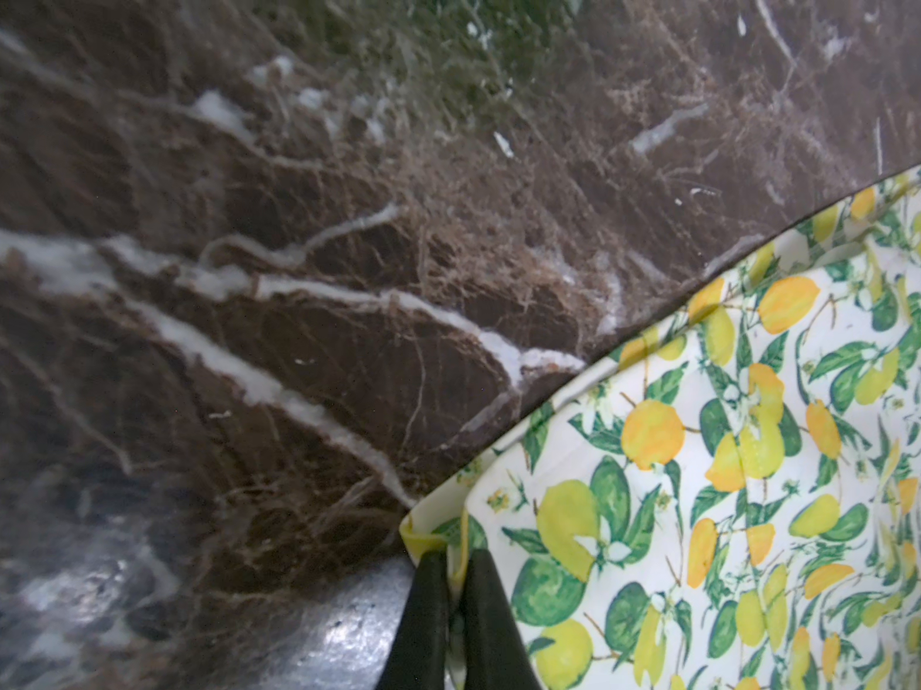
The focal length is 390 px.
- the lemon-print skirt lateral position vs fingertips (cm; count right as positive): 11.1
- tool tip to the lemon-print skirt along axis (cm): 4.5
